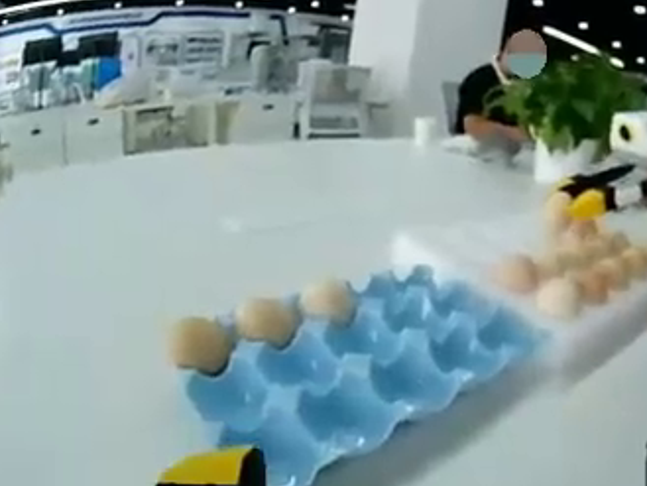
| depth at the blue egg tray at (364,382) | 9.0 inches |
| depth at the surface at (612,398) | 9.5 inches |
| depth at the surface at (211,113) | 125.7 inches |
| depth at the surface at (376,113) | 134.2 inches |
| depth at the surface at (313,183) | 29.2 inches |
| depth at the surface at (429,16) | 119.6 inches |
